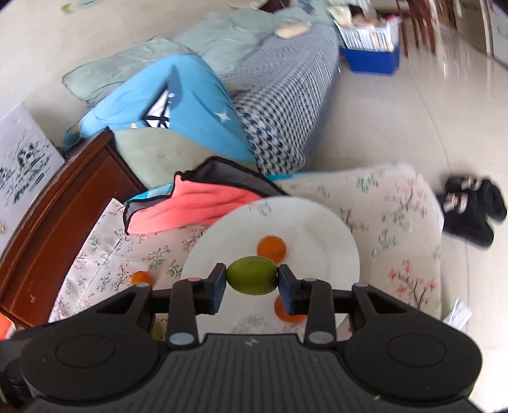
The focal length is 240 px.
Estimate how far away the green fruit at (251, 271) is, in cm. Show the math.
Real size ≈ 2.3 cm
Edge pixels: (251, 256), (251, 294)
Size in pixels = 294 − 256 = 38 px
Depth = focal length × real size ÷ size in pixels = 240 × 2.3 ÷ 38 = 14.5 cm
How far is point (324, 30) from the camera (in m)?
1.101
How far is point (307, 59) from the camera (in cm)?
76.7
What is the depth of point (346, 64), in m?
1.427
